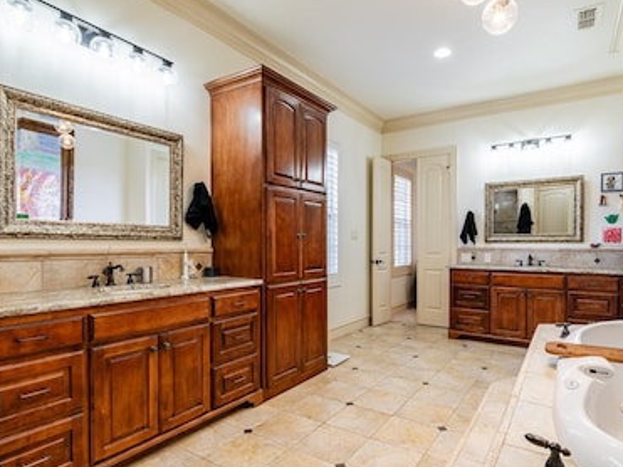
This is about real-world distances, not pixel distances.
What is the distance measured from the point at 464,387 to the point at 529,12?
2997mm

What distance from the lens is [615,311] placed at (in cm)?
332

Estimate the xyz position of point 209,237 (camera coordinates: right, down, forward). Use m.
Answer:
(-0.80, 0.05, 3.00)

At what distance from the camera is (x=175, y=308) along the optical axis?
2135 millimetres

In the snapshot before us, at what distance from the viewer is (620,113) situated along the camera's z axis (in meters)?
3.80

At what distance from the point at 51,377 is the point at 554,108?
5.18m

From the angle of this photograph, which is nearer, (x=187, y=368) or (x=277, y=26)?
(x=187, y=368)

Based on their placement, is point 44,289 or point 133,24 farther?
point 133,24

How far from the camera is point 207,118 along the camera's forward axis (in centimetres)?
302

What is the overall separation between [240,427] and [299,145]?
213 centimetres

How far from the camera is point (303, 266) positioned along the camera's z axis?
3080 mm

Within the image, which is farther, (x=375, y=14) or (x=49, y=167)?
(x=375, y=14)

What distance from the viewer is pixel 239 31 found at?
3202 mm

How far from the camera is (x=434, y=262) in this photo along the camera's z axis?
4910 millimetres

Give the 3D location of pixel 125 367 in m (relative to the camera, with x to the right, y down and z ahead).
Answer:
(-0.93, 0.69, 1.89)

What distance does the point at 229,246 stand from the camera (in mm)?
2921

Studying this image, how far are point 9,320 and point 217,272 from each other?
1.50 m

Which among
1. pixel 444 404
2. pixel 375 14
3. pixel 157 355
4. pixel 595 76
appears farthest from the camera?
pixel 595 76

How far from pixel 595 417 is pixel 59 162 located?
2888 mm

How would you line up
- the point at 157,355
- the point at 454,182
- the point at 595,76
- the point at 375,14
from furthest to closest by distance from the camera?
the point at 454,182
the point at 595,76
the point at 375,14
the point at 157,355

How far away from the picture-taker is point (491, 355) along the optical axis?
11.7 feet

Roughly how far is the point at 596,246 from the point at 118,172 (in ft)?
15.3

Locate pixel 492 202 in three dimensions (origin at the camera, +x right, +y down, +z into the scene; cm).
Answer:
(233, -37, 451)
